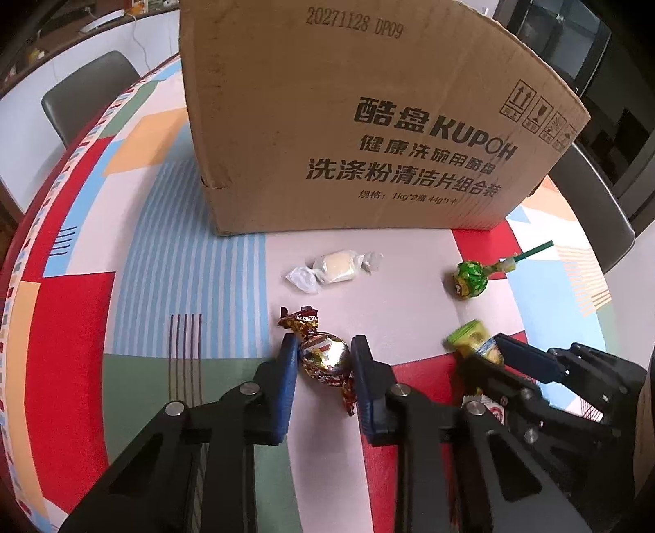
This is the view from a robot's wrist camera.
- How far apart are the spot at (455, 321) and the spot at (287, 234) in real space, point to point?
- Around 4.9 in, point to point.
- How far apart are the spot at (515, 274) and the spot at (466, 116) in real space, point to point?
- Around 6.3 in, point to point.
- How far apart are the spot at (220, 284) and the spot at (205, 301) in real space, point to point?
- Around 0.5 in, point to point.
- Estimate how far from the lens the spot at (220, 284) is.
- 5.4 in from the camera.
